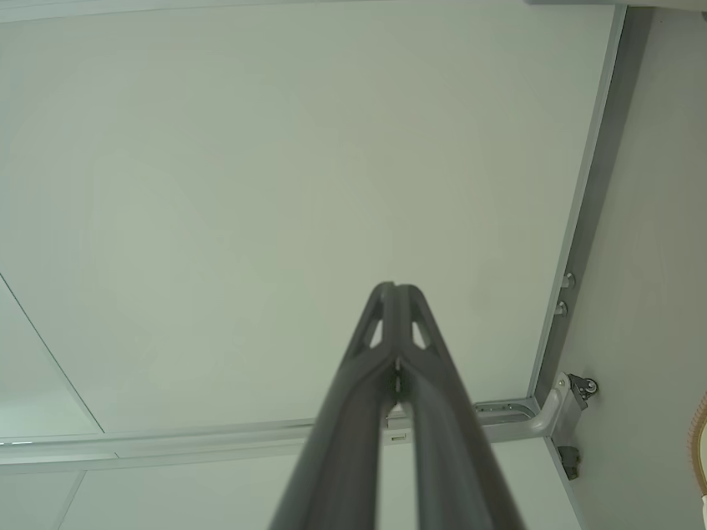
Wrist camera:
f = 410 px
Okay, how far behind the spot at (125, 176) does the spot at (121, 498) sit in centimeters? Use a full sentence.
The extra depth of the spot at (121, 498) over the spot at (125, 176) is 24.0 centimeters.
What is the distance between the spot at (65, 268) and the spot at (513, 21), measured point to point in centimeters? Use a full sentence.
The estimated distance from the spot at (513, 21) to the spot at (65, 268) is 95.8 centimeters.
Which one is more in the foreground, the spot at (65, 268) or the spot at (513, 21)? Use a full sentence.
From the camera's viewpoint, the closer of the spot at (65, 268) and the spot at (513, 21) is the spot at (513, 21).
